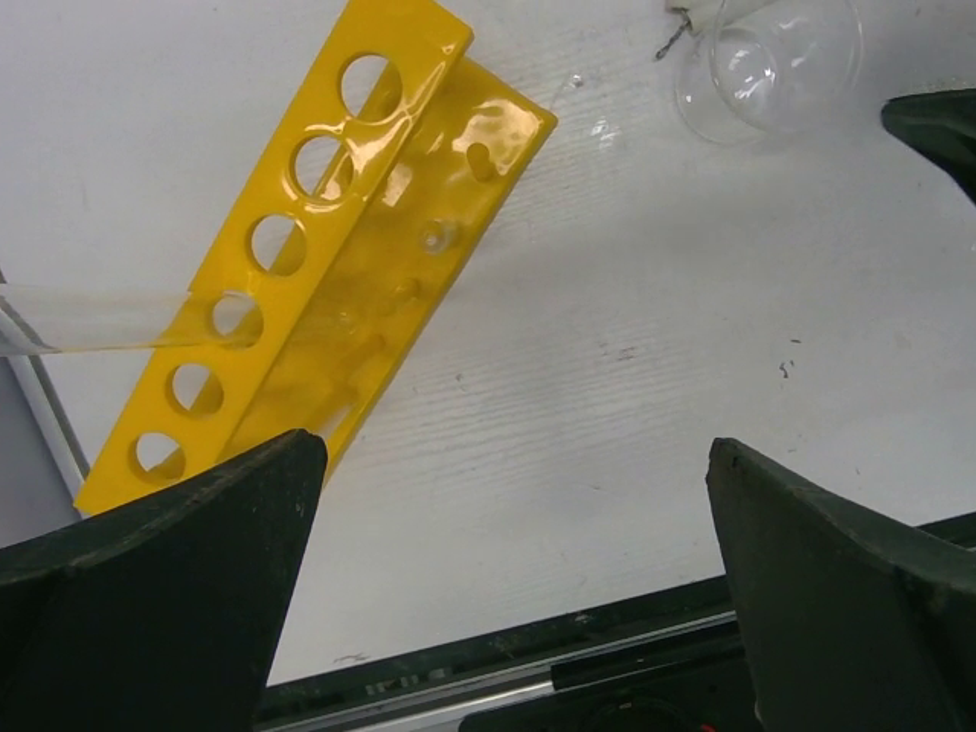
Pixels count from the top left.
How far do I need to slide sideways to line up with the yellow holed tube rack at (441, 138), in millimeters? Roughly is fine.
Left: 39 mm
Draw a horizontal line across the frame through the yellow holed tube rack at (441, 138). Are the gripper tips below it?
Yes
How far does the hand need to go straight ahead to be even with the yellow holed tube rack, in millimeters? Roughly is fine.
189 mm
